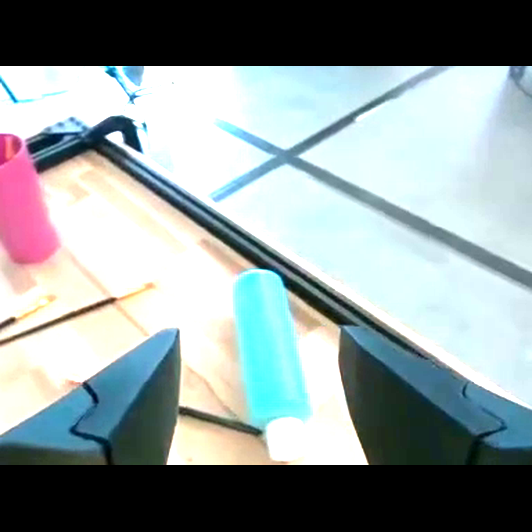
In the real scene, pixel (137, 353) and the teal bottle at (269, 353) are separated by 273 millimeters, point to point.
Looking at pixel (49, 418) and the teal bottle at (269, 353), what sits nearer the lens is pixel (49, 418).
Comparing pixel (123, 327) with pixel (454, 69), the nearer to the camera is pixel (123, 327).
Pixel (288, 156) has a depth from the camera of 2138 millimeters.
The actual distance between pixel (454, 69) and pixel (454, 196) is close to 1184 millimeters.
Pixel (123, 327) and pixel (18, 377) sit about 104 millimeters from each other.
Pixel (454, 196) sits 1890 millimeters from the camera.
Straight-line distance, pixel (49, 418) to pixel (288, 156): 2148 millimeters.
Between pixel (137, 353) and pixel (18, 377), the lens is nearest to pixel (137, 353).
